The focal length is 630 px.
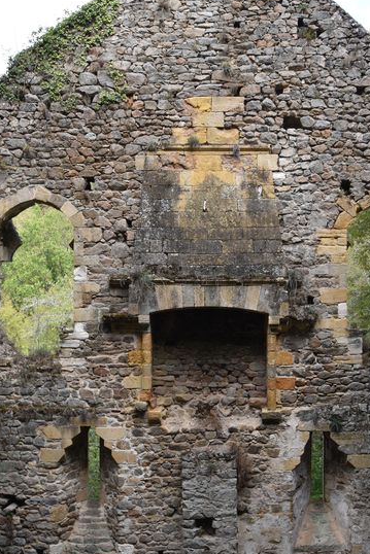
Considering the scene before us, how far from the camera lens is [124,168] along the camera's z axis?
926 centimetres

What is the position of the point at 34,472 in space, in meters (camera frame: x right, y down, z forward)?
(-2.16, 2.81, 9.08)

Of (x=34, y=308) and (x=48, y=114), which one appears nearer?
(x=48, y=114)

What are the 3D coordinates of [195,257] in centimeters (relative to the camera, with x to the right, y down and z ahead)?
(15, -27, 894)

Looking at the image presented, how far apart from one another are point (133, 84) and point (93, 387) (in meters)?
4.44

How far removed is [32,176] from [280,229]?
145 inches

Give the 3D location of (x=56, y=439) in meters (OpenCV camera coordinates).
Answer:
(-1.85, 2.33, 9.07)

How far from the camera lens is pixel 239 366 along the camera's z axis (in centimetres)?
937

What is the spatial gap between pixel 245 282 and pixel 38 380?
330 centimetres

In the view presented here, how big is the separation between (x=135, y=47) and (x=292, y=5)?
238 centimetres

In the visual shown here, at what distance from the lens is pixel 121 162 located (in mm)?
9272

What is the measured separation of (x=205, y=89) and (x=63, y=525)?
6.66 meters

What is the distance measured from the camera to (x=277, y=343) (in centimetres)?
907

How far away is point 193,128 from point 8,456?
18.0ft

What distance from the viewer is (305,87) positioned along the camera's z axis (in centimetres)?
929

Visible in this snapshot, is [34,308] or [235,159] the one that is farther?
[34,308]

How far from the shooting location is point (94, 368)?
914 centimetres

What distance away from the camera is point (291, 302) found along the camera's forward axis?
9.01 metres

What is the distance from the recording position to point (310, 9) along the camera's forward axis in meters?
9.36

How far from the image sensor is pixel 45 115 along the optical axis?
9.33 m
